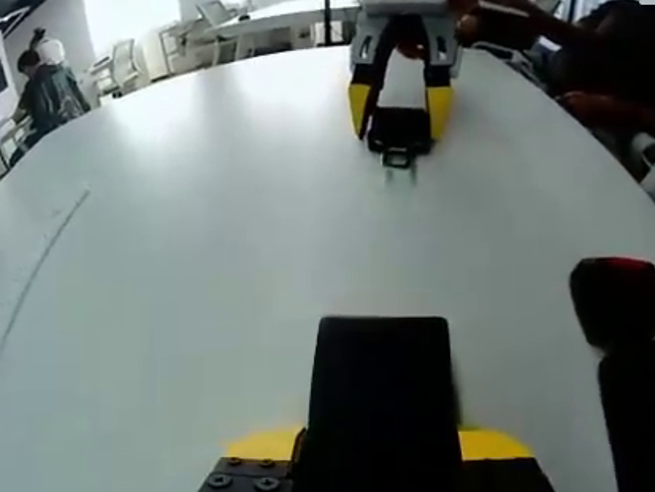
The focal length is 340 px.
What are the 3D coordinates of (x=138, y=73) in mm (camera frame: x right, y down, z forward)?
(-2342, -2075, 3212)

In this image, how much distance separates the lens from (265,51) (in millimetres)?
2113

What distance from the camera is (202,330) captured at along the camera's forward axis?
163mm

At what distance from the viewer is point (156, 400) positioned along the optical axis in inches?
5.41

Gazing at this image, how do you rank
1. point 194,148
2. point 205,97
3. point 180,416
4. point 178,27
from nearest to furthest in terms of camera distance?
point 180,416, point 194,148, point 205,97, point 178,27

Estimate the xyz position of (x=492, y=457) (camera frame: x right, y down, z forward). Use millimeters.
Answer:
(44, 59, 71)

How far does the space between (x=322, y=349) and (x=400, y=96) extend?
0.337 metres

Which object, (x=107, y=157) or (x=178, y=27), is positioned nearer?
(x=107, y=157)

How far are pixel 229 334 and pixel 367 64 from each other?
0.249 meters

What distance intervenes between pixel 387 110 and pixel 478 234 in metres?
0.141

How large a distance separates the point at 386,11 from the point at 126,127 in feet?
1.337

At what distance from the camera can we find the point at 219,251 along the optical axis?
202mm

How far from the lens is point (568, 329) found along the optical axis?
5.23 inches

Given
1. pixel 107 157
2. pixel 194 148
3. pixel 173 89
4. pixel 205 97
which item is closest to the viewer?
pixel 194 148

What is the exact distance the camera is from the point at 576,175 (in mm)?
220

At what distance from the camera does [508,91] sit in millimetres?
357

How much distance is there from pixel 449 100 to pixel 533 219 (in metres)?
0.127

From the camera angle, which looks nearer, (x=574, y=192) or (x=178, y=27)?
(x=574, y=192)

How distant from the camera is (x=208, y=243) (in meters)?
0.209

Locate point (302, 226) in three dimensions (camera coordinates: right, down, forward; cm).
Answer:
(-1.6, -1.2, 20.8)

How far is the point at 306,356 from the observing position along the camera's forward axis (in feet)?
0.480

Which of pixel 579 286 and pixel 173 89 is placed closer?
pixel 579 286

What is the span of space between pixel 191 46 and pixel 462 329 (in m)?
4.556
